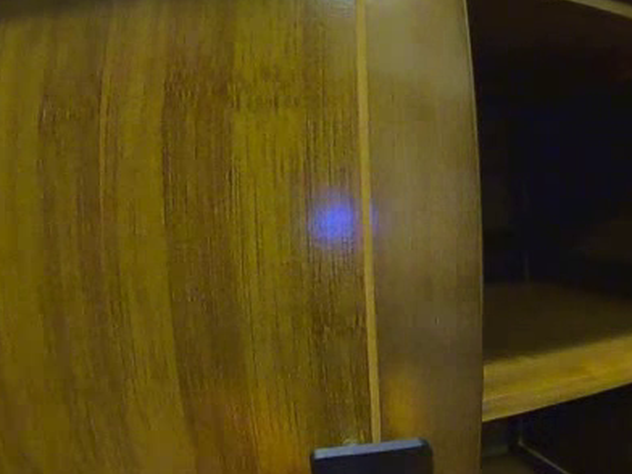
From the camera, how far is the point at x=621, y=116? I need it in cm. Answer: 35.9 cm or so.
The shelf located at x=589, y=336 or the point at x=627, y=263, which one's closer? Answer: It's the shelf located at x=589, y=336.
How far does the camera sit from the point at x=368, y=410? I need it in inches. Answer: Looks like 6.1 in.
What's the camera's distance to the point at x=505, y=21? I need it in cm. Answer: Somewhere near 24.5 cm.
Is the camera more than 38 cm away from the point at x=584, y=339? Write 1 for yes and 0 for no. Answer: 0
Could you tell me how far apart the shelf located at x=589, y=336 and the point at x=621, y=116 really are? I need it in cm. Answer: Roughly 21.9 cm in a straight line.
